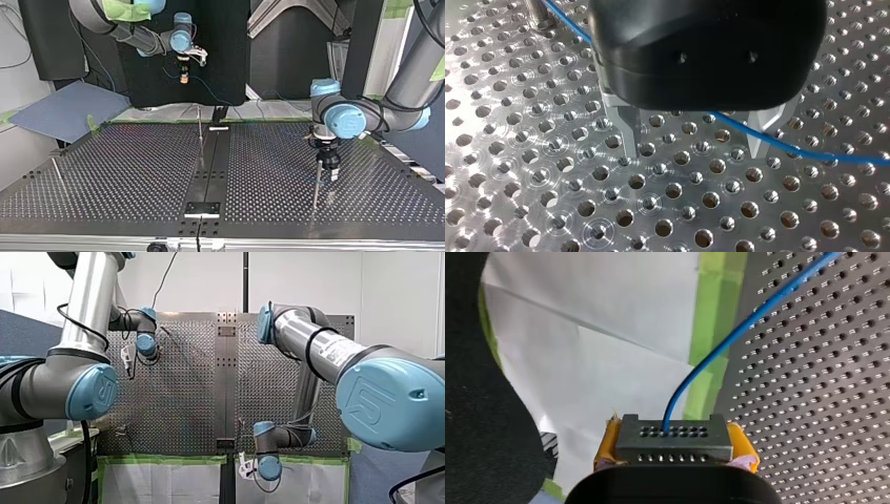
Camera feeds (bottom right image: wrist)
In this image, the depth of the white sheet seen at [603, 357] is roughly 0.49 m.
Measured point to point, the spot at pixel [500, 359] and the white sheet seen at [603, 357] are 0.25 m apart.
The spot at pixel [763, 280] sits 0.34 m from the camera.
